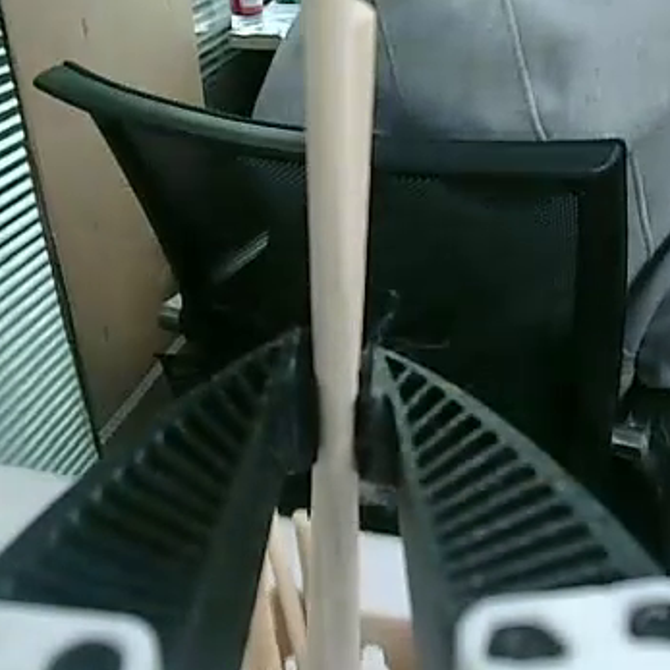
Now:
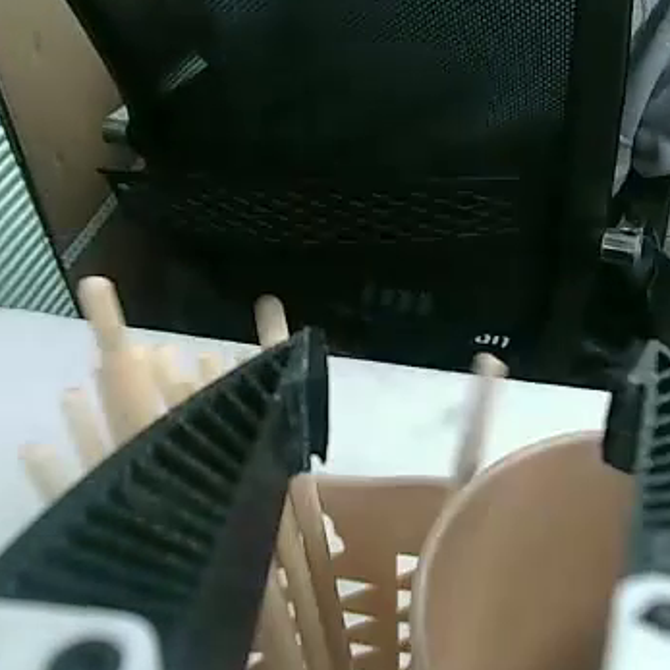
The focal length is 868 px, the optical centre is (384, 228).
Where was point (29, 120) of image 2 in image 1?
[84, 301]
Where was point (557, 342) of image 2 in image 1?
hidden
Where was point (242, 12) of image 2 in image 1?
[292, 226]
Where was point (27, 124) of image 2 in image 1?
[82, 304]
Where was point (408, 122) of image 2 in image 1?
[433, 324]
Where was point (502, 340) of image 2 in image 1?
hidden
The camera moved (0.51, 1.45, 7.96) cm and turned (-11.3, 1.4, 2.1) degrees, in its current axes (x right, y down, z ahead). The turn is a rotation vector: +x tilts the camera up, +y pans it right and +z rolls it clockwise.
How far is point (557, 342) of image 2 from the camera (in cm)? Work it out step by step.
In image 1: hidden, so can't triangulate
Depth ~ 77.4 cm
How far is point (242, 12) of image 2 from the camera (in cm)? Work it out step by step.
In image 1: (292, 226)
Lens distortion: small
Without the rotation = (292, 226) rotated by (11.3, -1.4, -2.1) degrees = (265, 56)
Disparity in y = 56 - 12 = 44 px
Pixels from centre = 56 - 228 = -172 px
Depth = (focal length * move down - pixels from centre * move ahead) / disparity = (868 * 1.45 - (-172) * 7.96) / 44 = (1258.6 - (-1369.12)) / 44 = 2627.72 / 44 = 59.7 cm
